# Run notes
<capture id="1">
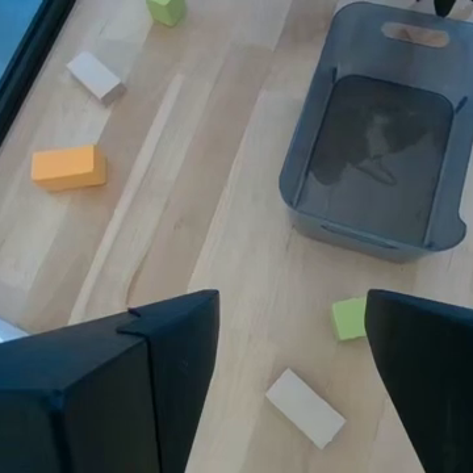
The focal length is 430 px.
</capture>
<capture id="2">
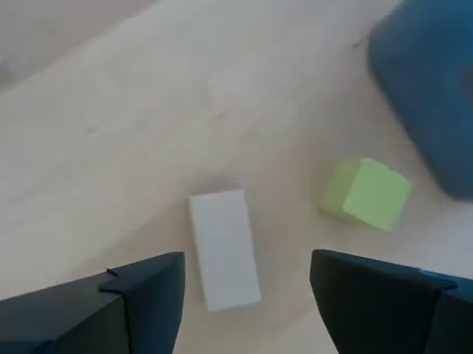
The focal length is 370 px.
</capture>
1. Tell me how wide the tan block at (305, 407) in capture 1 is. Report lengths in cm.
3.1 centimetres
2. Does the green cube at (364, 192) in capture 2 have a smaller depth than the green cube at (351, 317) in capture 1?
Yes
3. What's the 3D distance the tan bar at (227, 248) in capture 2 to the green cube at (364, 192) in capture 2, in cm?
7.6 centimetres
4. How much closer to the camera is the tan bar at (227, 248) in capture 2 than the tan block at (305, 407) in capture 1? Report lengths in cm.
15.1 centimetres
